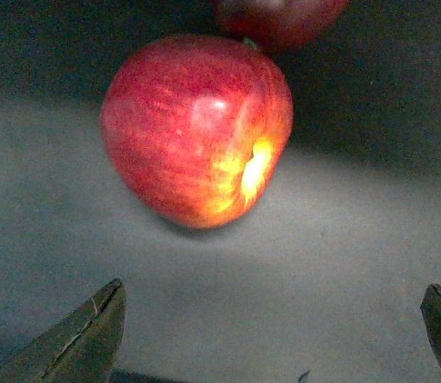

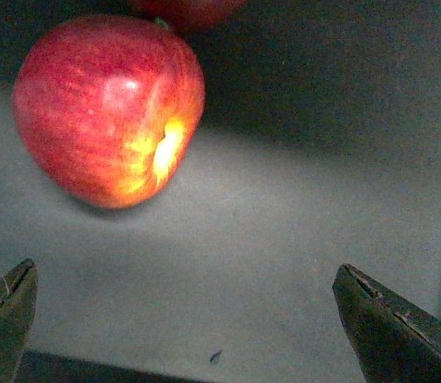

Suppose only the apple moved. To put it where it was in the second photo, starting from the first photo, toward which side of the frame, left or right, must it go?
left
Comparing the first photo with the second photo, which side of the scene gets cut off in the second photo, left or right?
left
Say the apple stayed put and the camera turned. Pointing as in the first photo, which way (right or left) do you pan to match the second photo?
right
